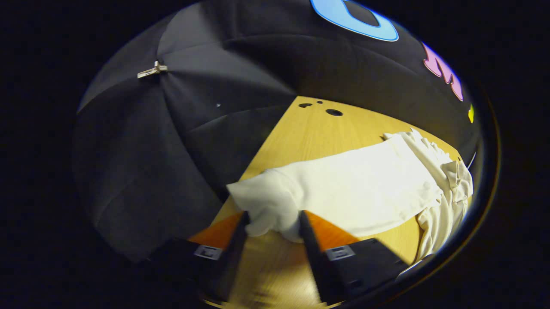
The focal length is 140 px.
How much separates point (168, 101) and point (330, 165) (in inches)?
18.83

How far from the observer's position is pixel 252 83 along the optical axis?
1.316ft

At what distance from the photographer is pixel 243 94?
416 millimetres

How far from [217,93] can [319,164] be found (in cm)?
39.8

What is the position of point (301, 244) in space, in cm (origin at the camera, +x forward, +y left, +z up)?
(11.7, -2.9, -10.5)

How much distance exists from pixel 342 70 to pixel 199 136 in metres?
0.540

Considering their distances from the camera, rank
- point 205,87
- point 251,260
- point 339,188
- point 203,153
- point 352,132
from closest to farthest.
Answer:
point 251,260 < point 339,188 < point 352,132 < point 205,87 < point 203,153

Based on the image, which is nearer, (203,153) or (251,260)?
(251,260)

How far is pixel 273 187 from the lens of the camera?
6.20 inches

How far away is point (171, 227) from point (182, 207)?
4.44 inches

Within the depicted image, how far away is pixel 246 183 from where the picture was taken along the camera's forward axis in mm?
167

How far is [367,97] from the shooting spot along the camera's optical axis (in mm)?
363

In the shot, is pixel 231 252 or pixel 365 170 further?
pixel 365 170

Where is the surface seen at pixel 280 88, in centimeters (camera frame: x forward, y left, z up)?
(44.3, -2.4, 28.5)

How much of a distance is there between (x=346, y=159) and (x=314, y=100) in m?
0.340

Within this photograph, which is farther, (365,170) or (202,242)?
(365,170)

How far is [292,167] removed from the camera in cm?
19.5

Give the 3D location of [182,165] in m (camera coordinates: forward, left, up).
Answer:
(0.393, 0.312, -0.030)

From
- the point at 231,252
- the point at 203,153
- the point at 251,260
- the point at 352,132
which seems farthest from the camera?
the point at 203,153

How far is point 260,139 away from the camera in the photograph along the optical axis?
20.99 inches

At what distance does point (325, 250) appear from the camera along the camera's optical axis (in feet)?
0.211

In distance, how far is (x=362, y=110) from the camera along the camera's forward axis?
400 mm

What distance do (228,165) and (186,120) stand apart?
9.81 inches
